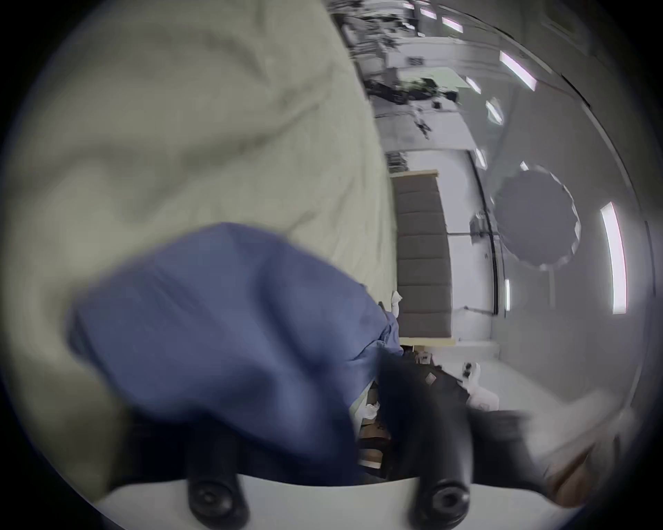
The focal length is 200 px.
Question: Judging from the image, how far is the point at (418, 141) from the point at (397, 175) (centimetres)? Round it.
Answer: Roughly 178 cm.

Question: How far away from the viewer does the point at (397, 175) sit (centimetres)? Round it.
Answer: Roughly 131 cm.

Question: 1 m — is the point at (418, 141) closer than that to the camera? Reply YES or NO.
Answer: NO.

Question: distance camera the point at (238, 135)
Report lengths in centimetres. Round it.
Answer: Roughly 8 cm.

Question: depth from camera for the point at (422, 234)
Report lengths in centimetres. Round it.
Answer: Roughly 116 cm.

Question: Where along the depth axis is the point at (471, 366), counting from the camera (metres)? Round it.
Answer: Roughly 0.32 m.

